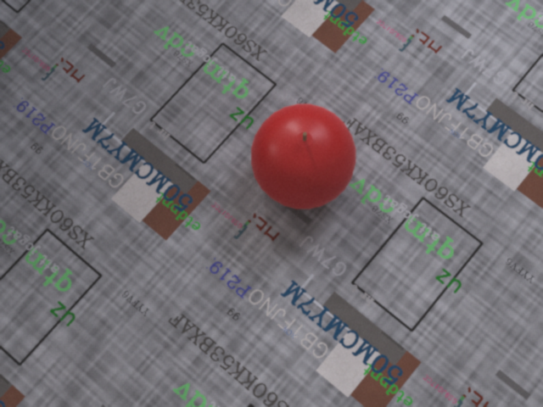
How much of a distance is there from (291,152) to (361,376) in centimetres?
15.8

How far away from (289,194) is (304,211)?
48mm

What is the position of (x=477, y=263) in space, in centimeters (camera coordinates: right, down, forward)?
(14.3, 4.2, 65.4)

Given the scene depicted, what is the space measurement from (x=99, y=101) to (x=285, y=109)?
150mm

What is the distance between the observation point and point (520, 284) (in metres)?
0.65

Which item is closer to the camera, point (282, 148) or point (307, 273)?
point (282, 148)

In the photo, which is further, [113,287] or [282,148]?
[113,287]

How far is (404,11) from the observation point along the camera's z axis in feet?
2.33

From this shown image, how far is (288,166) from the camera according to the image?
611 millimetres

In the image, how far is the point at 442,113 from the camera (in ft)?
2.25

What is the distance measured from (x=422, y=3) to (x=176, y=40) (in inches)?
7.40

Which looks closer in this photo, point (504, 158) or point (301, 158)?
point (301, 158)

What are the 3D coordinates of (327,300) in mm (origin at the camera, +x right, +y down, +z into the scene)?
(38, 67, 647)

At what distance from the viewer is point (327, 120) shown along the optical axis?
62.1 centimetres

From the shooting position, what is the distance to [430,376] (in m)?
0.63

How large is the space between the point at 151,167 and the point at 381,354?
210 mm

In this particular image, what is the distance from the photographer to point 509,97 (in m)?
0.69

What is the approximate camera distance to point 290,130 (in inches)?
24.18

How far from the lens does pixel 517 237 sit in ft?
2.16

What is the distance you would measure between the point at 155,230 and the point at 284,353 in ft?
0.41

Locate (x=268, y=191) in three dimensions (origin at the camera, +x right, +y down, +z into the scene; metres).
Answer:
(-0.002, -0.008, 0.630)
